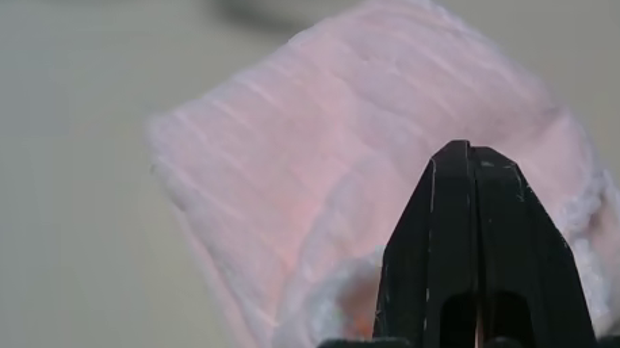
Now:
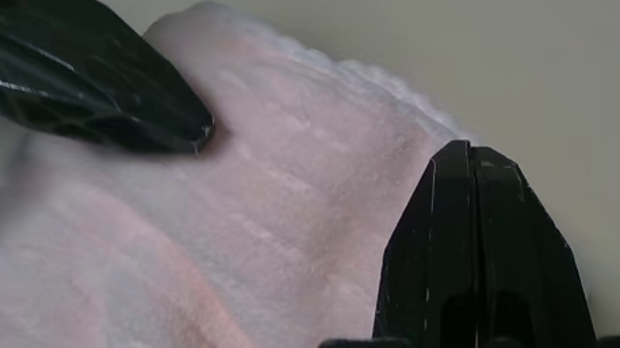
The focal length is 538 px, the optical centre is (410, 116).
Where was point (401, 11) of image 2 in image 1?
[537, 59]
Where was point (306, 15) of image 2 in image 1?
hidden
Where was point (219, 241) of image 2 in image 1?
[392, 171]
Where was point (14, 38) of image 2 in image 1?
moved
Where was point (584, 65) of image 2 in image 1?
out of view
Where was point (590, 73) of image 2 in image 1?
out of view
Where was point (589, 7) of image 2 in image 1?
out of view
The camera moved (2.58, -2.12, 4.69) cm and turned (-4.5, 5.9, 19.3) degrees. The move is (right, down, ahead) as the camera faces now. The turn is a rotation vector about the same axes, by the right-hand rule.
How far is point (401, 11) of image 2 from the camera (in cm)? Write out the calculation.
Match in image 1: (537, 59)
Lens distortion: small
Without the rotation = (537, 59) rotated by (4.5, -5.9, -19.3) degrees = (449, -12)
Parallax in x = 449 - 401 = 48 px
Pixels from centre = 449 - 410 = 39 px
Depth = (focal length × move right - pixels from centre × move ahead) / parallax = (538 × 2.58 - 39 × 4.69) / 48 = (1388.04 - 182.91) / 48 = 1205.13 / 48 = 25.1 cm
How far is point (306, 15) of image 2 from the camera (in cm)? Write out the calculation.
Match in image 1: hidden, so can't triangulate
Estimated depth ≈ 24.3 cm
